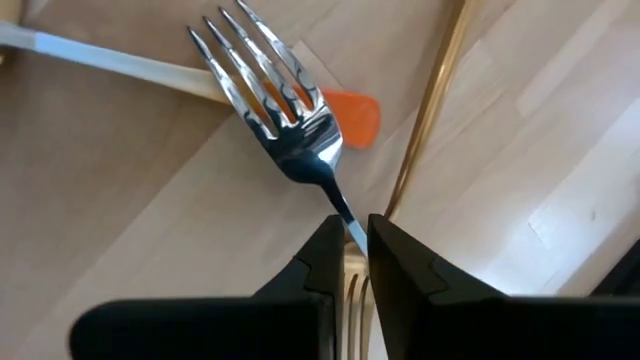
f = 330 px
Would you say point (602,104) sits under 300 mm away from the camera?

yes

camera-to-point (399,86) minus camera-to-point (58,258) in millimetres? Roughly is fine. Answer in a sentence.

The distance from the camera to point (399,86) exceeds that to point (58,258) by 24 mm.

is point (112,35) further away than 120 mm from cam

no

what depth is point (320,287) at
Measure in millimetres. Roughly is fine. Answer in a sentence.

The distance from the camera to point (320,287) is 60 mm.

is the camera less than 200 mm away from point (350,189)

yes

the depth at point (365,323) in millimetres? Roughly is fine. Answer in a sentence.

Looking through the camera, point (365,323) is about 138 mm away.

